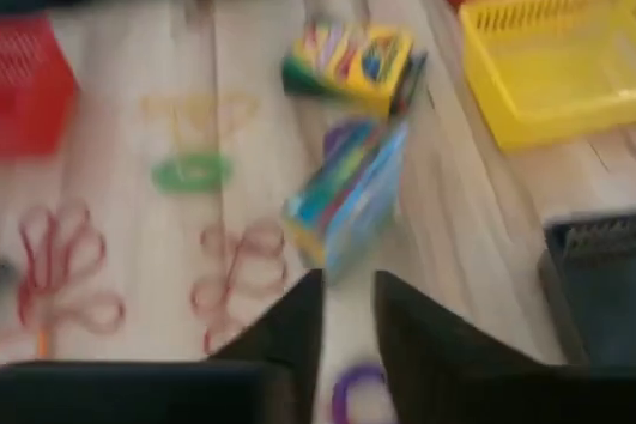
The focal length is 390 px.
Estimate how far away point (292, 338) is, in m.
0.067
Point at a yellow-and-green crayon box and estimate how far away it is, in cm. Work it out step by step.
Pixel: (350, 61)
Edges: (293, 47), (417, 80)
Span in the image = √((417 − 293)² + (80 − 47)²) = 128 px
Real span ≈ 10.9 cm
Distance from the camera = focal length × real span ÷ span in the image = 390 × 10.9 ÷ 128 = 33.2 cm
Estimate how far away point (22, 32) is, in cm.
33.6
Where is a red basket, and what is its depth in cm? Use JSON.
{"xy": [6, 79], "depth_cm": 37.2}
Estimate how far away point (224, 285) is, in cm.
27.9
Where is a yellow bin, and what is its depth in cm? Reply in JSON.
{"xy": [581, 65], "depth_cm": 32.8}
